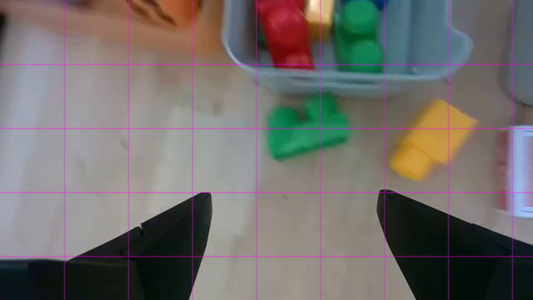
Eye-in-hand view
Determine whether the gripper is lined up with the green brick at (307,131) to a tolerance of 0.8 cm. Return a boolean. false
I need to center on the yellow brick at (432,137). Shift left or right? right
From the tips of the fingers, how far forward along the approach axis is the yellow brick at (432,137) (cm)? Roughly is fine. 9 cm
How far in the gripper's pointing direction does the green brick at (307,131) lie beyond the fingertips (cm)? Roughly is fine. 10 cm
